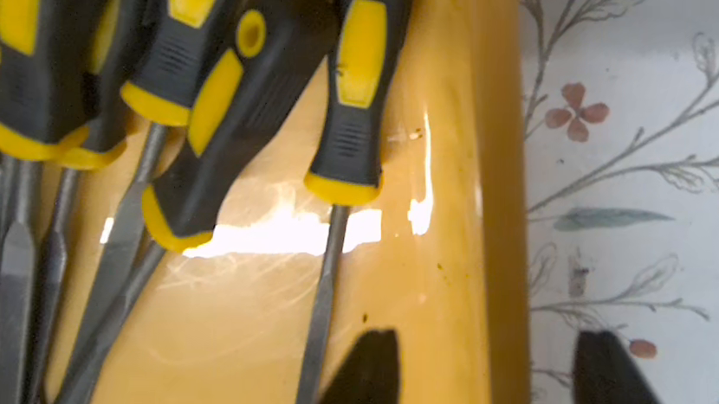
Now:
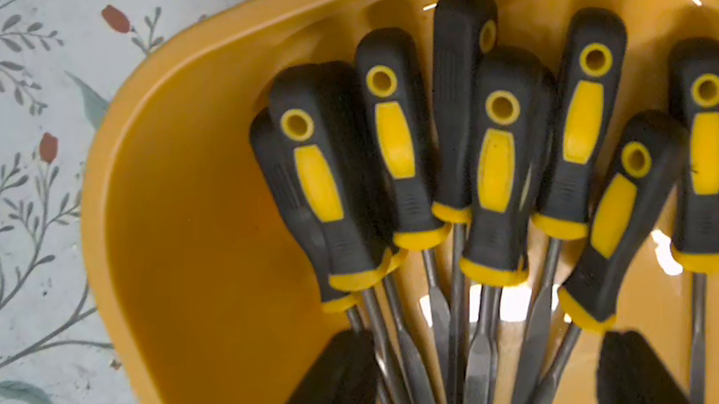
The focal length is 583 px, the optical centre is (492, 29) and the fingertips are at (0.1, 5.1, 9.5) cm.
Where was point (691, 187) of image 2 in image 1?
[336, 93]
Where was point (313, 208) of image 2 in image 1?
out of view
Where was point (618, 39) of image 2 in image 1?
out of view
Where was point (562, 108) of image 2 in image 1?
out of view
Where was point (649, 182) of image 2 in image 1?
[258, 67]
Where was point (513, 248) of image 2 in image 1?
[60, 114]
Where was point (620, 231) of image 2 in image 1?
[215, 123]
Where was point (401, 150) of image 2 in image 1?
out of view
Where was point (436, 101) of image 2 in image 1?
out of view
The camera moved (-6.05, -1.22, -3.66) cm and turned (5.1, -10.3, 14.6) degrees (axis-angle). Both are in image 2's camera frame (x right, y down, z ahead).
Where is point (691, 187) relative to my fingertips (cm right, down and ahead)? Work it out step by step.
Same point in image 1: (336, 93)
Lens distortion: small
Without the rotation = (336, 93) rotated by (-5.1, 10.3, -14.6) degrees = (469, 167)
Parallax in x = 469 − 691 = -222 px
Pixels from centre = 469 − 492 = -23 px
Depth = (focal length × move right − pixels from centre × move ahead) ÷ parallax = (583 × (-6.05) − (-23) × (-3.66)) ÷ (-222) = (-3527.15 − 84.18) ÷ (-222) = -3611.33 ÷ (-222) = 16.3 cm
Right of the camera ≈ 5.6 cm
Down from the camera ≈ 4.1 cm
From the fingertips = (right, down, depth) − fingertips = (5.6, 4.1, 16.3) − (0.1, 5.1, 9.5) = (5.5, -1.0, 6.8) cm
If I closed now, would that point be between the fingertips? no
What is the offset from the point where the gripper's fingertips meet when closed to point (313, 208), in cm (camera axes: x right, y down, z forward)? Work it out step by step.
Same point in image 1: out of view, so can't triangulate
Depth by eye ≈ 15.9 cm
Right of the camera ≈ -4.9 cm
Down from the camera ≈ 4.6 cm
From the fingertips = (right, down, depth) − fingertips = (-4.9, 4.6, 15.9) − (0.1, 5.1, 9.5) = (-5.0, -0.5, 6.4) cm
If I closed now, would that point be between the fingertips? no
